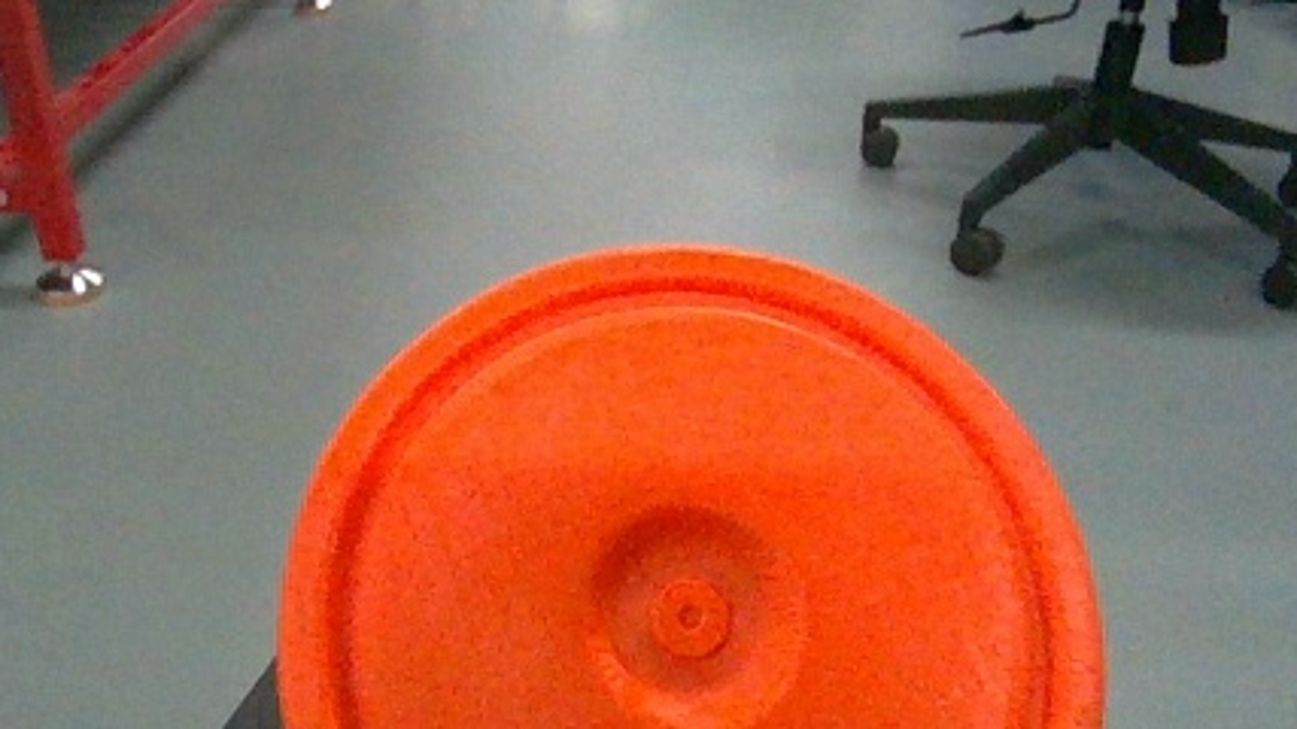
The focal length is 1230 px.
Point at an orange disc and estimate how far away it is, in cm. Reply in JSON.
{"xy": [694, 624], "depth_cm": 6.7}
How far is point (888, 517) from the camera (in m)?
0.067
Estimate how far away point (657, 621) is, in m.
0.067
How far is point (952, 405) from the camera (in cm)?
6.9
